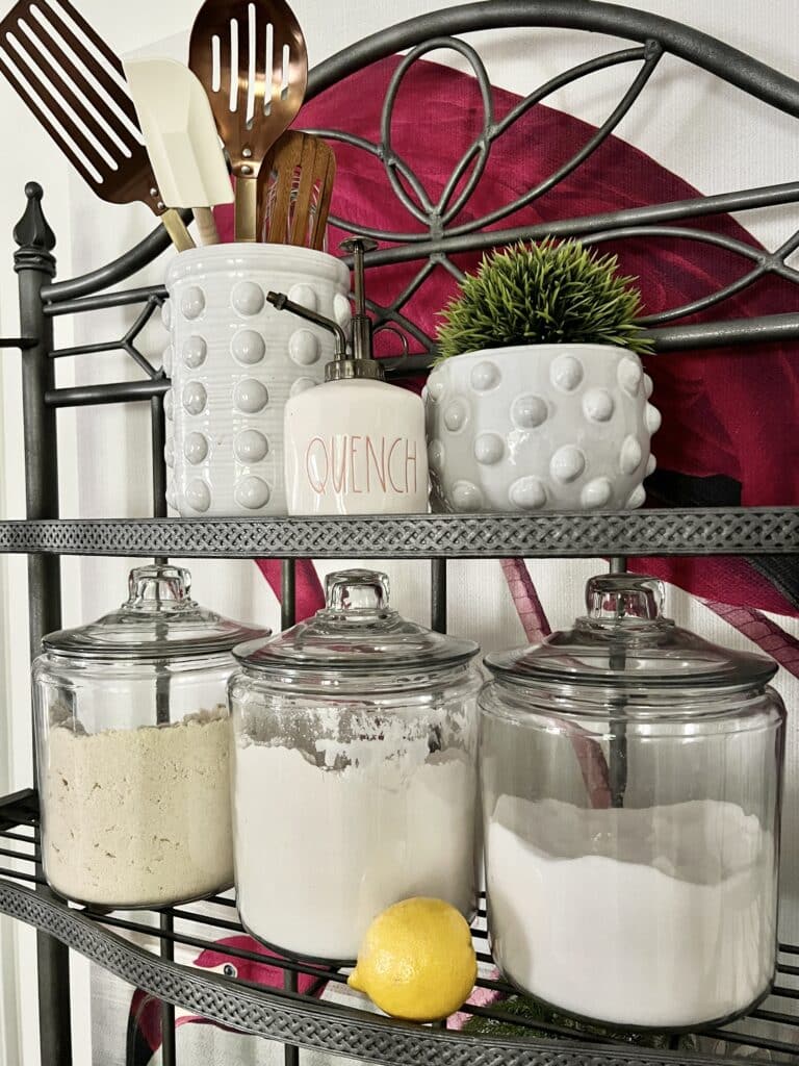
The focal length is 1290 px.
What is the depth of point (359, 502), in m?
0.736
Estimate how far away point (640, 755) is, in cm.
69.4
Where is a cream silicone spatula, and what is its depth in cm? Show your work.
Pixel: (180, 137)
Endpoints: (150, 58), (216, 239)
Apparent size = sqrt((216 - 150)^2 + (239 - 58)^2) = 193 px
Actual size: about 12.1 cm
Distance = focal length * actual size / apparent size = 1290 * 12.1 / 193 = 80.9 cm
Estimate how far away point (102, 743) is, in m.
0.828
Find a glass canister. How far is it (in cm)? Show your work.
Pixel: (633, 816)
Endpoints: (614, 577), (649, 1028)
Apparent size = sqrt((649 - 614)^2 + (1028 - 577)^2) = 452 px
Actual size: about 24.5 cm
Distance = focal length * actual size / apparent size = 1290 * 24.5 / 452 = 69.9 cm
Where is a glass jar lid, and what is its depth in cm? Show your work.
Pixel: (629, 646)
Endpoints: (487, 657), (774, 663)
Apparent size = sqrt((774 - 487)^2 + (663 - 657)^2) = 287 px
Actual size: about 16.2 cm
Distance = focal length * actual size / apparent size = 1290 * 16.2 / 287 = 72.8 cm
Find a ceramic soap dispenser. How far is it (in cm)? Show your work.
Pixel: (354, 428)
Endpoints: (343, 245), (362, 513)
Apparent size = sqrt((362 - 343)^2 + (513 - 245)^2) = 269 px
Actual size: about 15.5 cm
Distance = focal length * actual size / apparent size = 1290 * 15.5 / 269 = 74.3 cm
